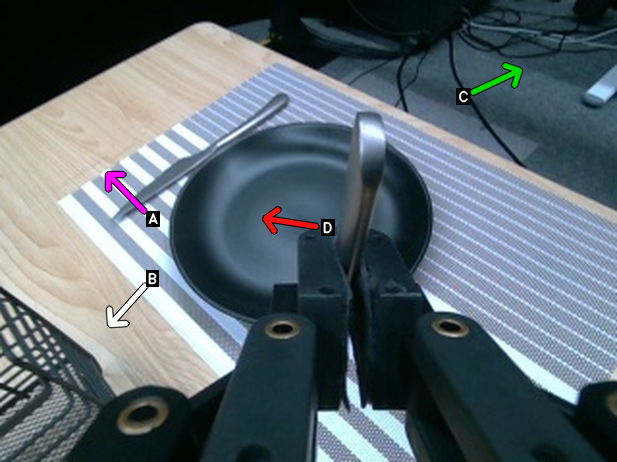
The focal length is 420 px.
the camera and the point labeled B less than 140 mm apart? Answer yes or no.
no
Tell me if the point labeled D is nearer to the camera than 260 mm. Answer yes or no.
no
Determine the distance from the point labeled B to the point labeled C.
1683 mm
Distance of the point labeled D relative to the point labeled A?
183 mm
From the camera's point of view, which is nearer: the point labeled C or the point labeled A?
the point labeled A
